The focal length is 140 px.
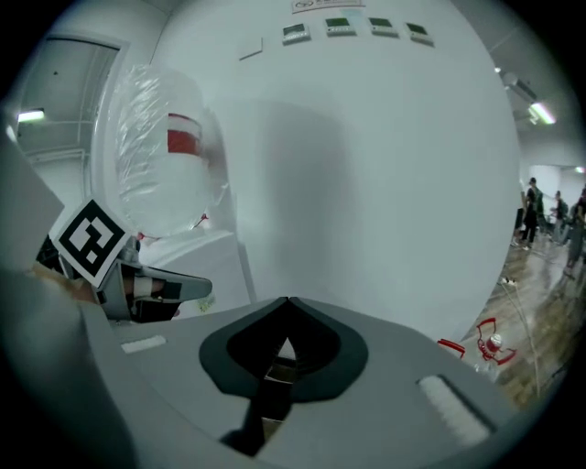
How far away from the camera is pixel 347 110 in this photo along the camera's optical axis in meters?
0.242

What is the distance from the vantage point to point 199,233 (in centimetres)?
33.6

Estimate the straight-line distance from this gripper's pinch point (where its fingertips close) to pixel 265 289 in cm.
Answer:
41.2

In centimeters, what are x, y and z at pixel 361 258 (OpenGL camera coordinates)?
(18.1, -7.1, -34.3)

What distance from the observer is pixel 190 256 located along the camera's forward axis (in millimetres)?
258

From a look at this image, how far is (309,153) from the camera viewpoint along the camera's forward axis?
0.300 metres

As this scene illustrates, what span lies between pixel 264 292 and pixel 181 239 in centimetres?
33.1

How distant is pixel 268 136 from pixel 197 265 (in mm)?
357

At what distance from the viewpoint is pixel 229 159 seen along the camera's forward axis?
361mm

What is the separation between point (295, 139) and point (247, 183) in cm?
17.4

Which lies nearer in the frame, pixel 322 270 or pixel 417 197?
pixel 417 197

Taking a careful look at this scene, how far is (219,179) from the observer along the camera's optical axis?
14.72 inches

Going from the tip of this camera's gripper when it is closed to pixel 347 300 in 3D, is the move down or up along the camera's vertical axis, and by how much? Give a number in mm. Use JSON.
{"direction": "down", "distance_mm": 166}

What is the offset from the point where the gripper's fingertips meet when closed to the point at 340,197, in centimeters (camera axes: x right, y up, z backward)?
(11.8, 13.5, -20.6)

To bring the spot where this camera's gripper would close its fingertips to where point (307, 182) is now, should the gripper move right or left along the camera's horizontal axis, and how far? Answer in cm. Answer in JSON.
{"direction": "right", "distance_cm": 4.1}

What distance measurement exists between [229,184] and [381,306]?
612 mm

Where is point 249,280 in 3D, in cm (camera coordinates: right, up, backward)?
(-15.8, -17.6, -47.1)

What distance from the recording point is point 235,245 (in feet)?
1.285

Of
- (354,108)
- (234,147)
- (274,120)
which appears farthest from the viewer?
(234,147)

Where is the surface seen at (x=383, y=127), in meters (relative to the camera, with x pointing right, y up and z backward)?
(0.201, 0.234, -0.233)

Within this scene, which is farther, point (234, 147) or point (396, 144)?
point (234, 147)

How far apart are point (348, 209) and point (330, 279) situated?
21.0 cm

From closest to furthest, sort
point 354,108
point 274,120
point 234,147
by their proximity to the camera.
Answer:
1. point 354,108
2. point 274,120
3. point 234,147

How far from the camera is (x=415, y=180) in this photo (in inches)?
9.73

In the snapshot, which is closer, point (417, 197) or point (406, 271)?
point (417, 197)

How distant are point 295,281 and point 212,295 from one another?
244 millimetres

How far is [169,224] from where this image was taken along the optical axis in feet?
0.884
